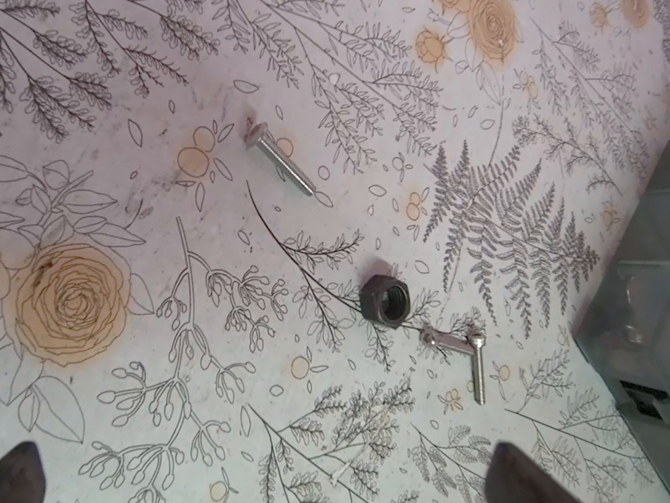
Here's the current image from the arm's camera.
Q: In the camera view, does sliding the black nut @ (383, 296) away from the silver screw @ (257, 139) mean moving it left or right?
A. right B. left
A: A
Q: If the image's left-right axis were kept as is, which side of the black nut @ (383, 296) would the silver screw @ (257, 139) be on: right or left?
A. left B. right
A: A
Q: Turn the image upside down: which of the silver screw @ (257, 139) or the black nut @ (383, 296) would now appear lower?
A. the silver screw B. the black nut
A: A
